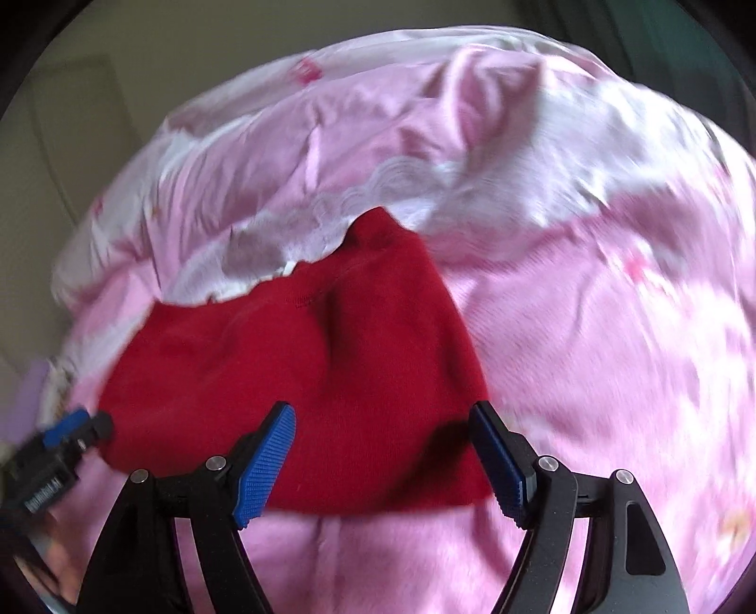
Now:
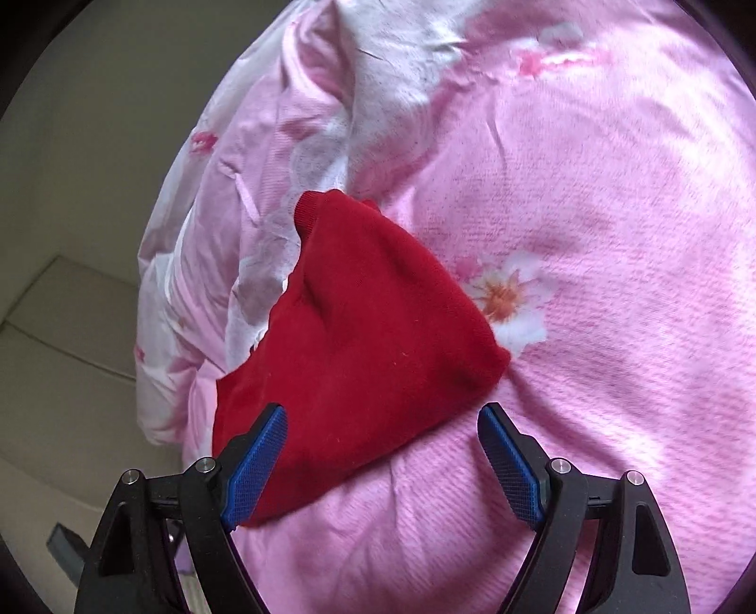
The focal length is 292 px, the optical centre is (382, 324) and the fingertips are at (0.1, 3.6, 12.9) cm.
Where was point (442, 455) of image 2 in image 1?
[385, 538]
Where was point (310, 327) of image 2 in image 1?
[309, 344]
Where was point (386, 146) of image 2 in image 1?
[484, 233]
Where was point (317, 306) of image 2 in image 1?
[330, 331]
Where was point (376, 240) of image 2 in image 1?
[436, 317]
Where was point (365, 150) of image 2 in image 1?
[463, 220]
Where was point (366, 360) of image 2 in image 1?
[364, 427]
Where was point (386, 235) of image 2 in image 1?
[447, 320]
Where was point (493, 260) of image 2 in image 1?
[516, 408]
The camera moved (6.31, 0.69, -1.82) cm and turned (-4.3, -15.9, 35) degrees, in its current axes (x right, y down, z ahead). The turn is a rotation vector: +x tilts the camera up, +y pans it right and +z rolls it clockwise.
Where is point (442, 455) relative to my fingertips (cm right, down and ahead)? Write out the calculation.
Match in image 1: (385, 538)
Lens distortion: too large to triangulate
Estimated depth ≈ 13.1 cm
Right of the camera ≈ 3.0 cm
Down from the camera ≈ 6.4 cm
Offset = (right, down, depth) - fingertips = (3.0, 6.4, 13.1) - (0.1, 3.6, 12.9) = (2.9, 2.8, 0.2) cm
Between the fingers? no
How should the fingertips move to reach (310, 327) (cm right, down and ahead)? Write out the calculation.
Match in image 1: (309, 344)
Lens distortion: small
Corrected for the turn = (309, 344) rotated by (4.3, 15.9, -35) degrees = (404, 336)
Parallax in x = 404 - 310 = 94 px
Pixels from centre = 404 - 382 = 22 px
Depth = (focal length * move right - pixels from centre * move ahead) / parallax = (292 * 6.31 - 22 * (-1.82)) / 94 = (1842.52 - (-40.04)) / 94 = 1882.56 / 94 = 20.0 cm
Right of the camera = (x - centre x) * depth / focal length = (310 - 382) * 20.0 / 292 = -4.9 cm
Down from the camera = (y - centre y) * depth / focal length = (327 - 324) * 20.0 / 292 = 0.2 cm
Offset = (right, down, depth) - fingertips = (-4.9, 0.2, 20.0) - (0.1, 3.6, 12.9) = (-5.0, -3.4, 7.1) cm
Between the fingers? no
